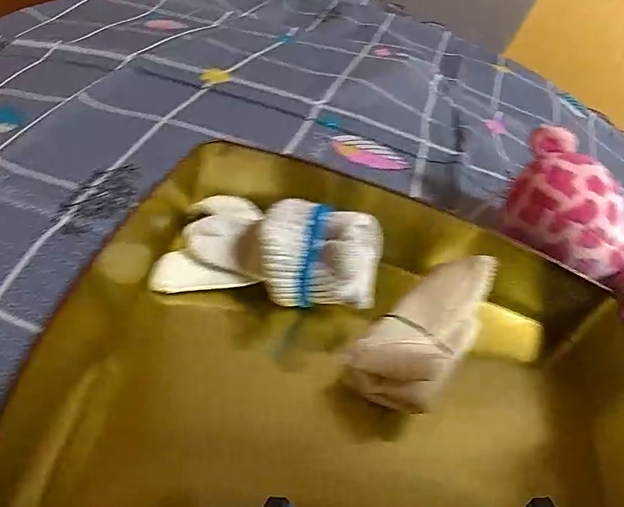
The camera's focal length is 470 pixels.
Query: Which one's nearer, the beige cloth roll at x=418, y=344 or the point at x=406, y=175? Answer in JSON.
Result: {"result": "beige cloth roll at x=418, y=344"}
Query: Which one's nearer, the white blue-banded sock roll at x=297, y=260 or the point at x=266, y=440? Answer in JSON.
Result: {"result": "point at x=266, y=440"}
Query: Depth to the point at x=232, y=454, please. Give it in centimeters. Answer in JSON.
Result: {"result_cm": 17.7}
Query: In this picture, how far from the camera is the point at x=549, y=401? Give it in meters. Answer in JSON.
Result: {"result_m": 0.242}
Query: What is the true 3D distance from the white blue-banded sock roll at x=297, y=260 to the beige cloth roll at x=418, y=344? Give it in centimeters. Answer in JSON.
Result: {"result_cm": 7.0}
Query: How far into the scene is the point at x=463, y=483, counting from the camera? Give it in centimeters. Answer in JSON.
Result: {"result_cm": 19.0}
